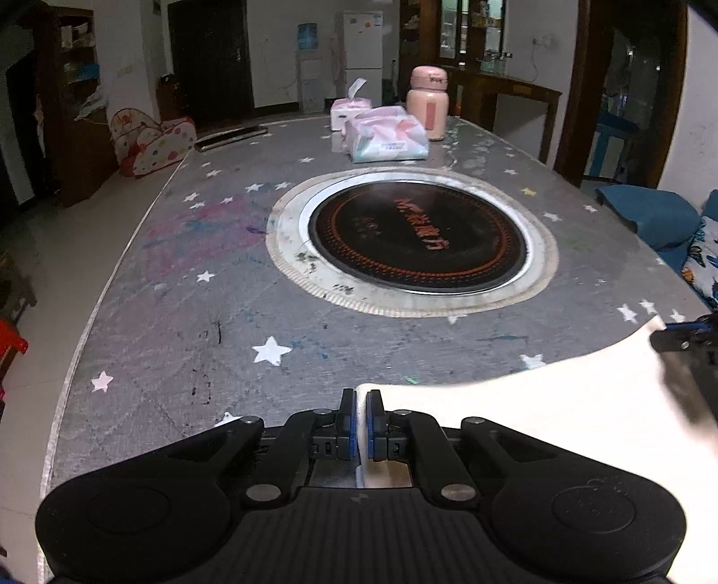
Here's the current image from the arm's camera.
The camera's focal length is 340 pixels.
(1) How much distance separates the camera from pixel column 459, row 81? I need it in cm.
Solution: 169.0 cm
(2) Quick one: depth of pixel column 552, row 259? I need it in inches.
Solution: 12.0 in
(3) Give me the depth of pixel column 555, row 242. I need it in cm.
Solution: 32.8 cm
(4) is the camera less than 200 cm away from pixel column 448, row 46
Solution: No
